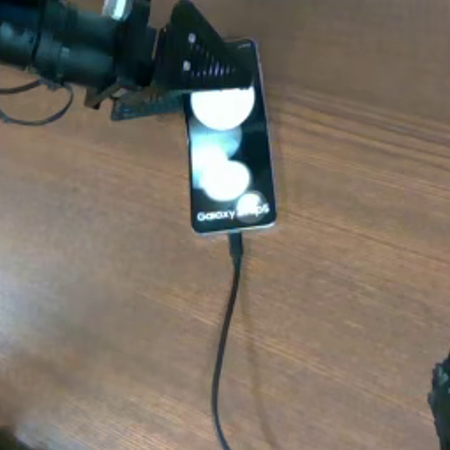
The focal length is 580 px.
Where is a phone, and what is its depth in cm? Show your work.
Location: (226, 115)
Opposite edges: (187, 140), (268, 133)
Span in the image = sqrt((268 - 187)^2 + (140 - 133)^2) = 81 px
True span: about 7.1 cm
Depth = focal length * true span / span in the image = 580 * 7.1 / 81 = 50.8 cm
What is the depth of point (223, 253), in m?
0.461
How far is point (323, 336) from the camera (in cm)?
41.2
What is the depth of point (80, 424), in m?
0.445
